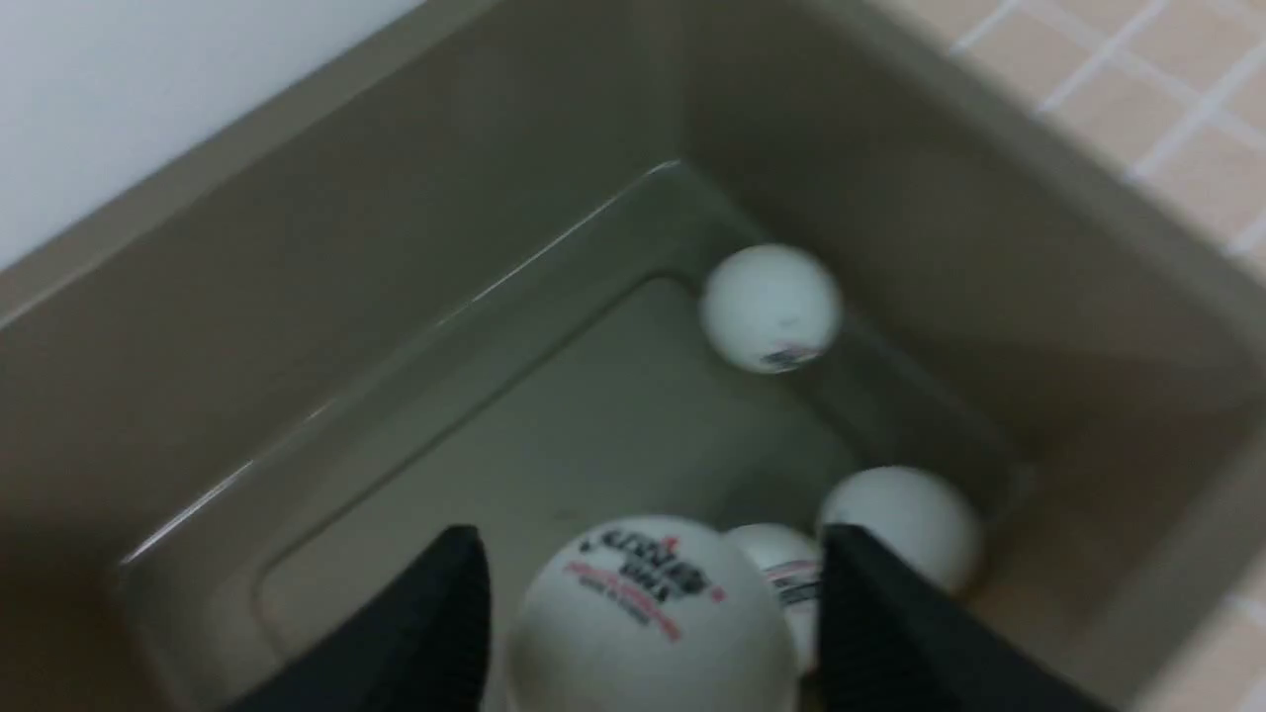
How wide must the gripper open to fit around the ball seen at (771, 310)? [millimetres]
Approximately 42 mm.
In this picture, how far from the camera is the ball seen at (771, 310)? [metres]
0.259 m, roughly.
